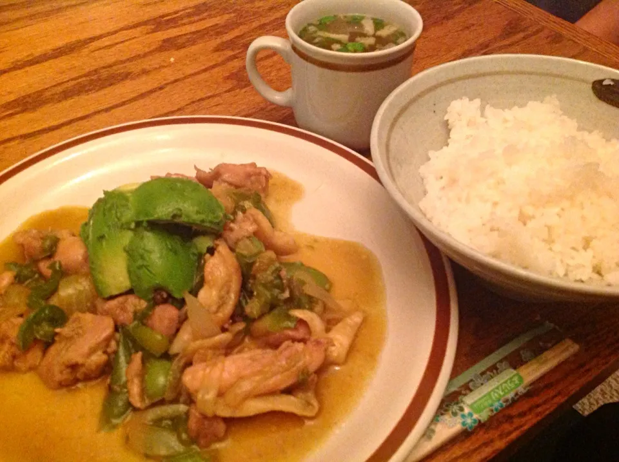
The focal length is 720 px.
[request] What's the grasp width for the chopstick paper wrapper?
a) 6.7 centimetres b) 2.6 centimetres c) 4.2 centimetres
[reply] b
[request] Please estimate the real-world length of the chicken piece at pixel (256, 370), taking its longest visible dimension.
a) 3.7 centimetres b) 7.5 centimetres c) 1.8 centimetres
[reply] b
[request] From this photo, how wide is the sliced avocado at pixel (109, 241)?
a) 2.5 centimetres b) 4.0 centimetres
[reply] a
[request] Distance of the green onion piece at pixel (118, 386) relative to the sliced avocado at pixel (109, 241)?
a) 17.0 centimetres b) 24.3 centimetres c) 8.3 centimetres d) 11.8 centimetres
[reply] c
[request] Give an estimate of the distance between the chopstick at pixel (469, 406) and the chicken piece at pixel (256, 370).
a) 16.2 centimetres b) 23.7 centimetres c) 11.0 centimetres
[reply] c
